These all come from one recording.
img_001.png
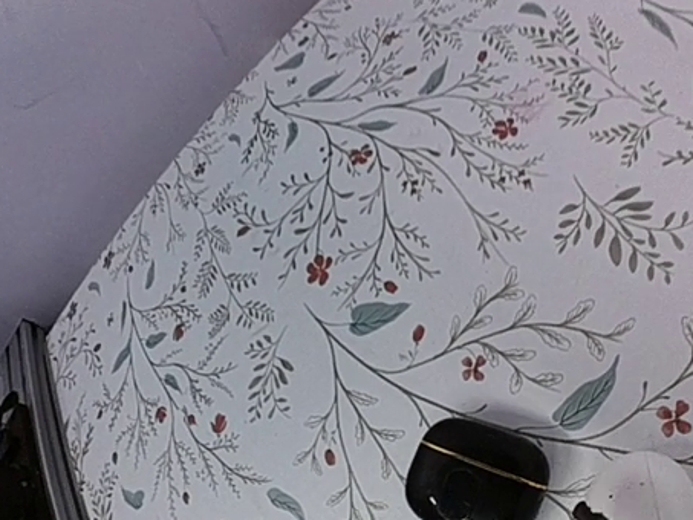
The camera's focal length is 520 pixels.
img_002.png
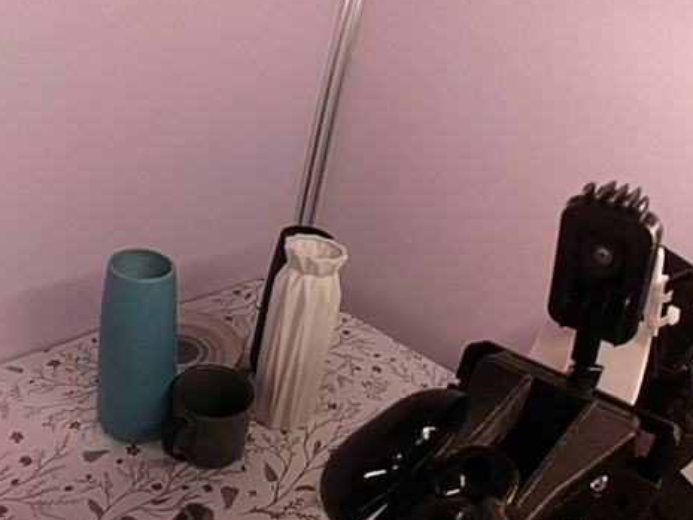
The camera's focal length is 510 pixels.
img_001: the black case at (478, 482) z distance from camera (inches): 7
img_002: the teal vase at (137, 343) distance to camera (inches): 19
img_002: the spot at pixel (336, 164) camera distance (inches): 38
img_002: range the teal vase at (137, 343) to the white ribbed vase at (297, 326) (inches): 7
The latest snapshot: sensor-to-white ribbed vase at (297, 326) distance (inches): 22
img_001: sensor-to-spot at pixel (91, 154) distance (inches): 19
